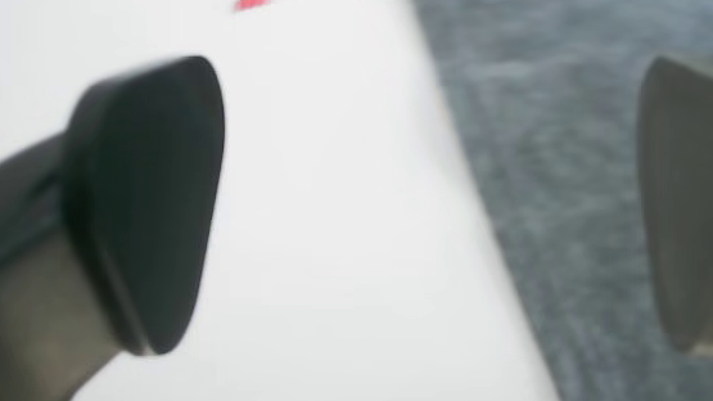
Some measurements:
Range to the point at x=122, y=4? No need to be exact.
It's roughly 15 in from the lens.
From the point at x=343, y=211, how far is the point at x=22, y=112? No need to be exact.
8 in or so.
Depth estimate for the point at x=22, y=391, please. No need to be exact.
Roughly 3 in.
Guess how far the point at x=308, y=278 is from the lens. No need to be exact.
13 in from the camera.
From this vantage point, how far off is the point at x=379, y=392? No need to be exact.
Around 13 in.
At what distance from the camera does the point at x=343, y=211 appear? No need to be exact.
About 13 in.
